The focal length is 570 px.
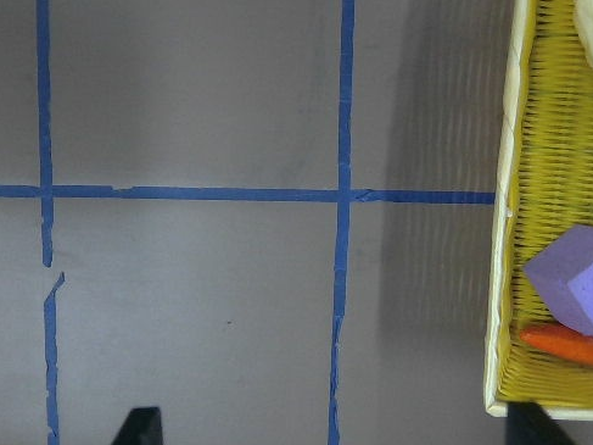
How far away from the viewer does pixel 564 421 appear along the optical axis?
49.6 centimetres

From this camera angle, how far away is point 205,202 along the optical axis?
464 mm

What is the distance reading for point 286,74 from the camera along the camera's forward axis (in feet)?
1.476

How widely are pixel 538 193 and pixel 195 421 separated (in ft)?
1.132

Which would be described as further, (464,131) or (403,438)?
(403,438)

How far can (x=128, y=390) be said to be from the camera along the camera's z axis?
0.488 meters

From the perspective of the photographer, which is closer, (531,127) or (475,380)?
(531,127)

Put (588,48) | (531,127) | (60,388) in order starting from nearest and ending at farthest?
(588,48)
(531,127)
(60,388)

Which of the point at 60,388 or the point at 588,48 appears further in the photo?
the point at 60,388

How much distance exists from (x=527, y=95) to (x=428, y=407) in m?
0.272

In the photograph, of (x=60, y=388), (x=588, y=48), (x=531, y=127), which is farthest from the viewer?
(x=60, y=388)

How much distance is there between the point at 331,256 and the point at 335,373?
0.102 meters

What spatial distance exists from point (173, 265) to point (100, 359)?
10.4 cm

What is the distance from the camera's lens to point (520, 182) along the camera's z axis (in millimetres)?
458

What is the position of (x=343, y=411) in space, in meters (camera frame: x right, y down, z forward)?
(0.041, 0.162, 0.491)

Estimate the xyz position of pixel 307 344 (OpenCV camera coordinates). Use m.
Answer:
(0.009, 0.103, 0.482)

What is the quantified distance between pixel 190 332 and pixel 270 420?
0.339 ft

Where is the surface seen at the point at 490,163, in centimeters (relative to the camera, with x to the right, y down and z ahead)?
(15.8, -4.8, 46.3)

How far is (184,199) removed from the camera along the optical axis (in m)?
0.463

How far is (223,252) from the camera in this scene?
47.0 centimetres

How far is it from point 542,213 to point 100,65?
1.227ft

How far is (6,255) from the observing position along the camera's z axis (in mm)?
469

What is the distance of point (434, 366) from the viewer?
1.594ft
